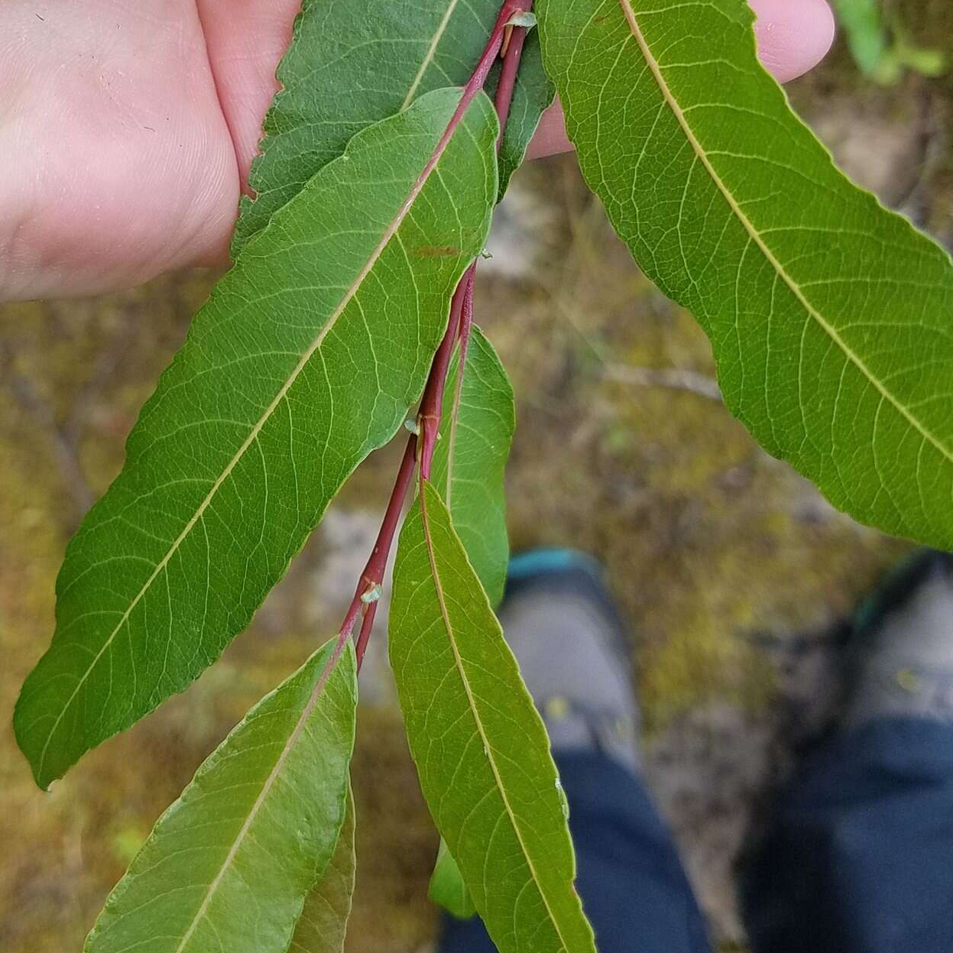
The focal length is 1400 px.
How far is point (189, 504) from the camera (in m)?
0.161
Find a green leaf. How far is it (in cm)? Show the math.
Position in the image: (260, 424)
Edges: (34, 771), (476, 100)
Size in pixels = √((476 − 34)² + (771 − 100)²) = 803 px
Real size ≈ 9.2 cm
Depth = focal length × real size ÷ size in pixels = 1400 × 9.2 ÷ 803 = 16.0 cm
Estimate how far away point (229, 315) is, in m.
0.160
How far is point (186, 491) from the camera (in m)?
0.161
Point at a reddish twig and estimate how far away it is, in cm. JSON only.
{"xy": [464, 296], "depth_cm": 17.5}
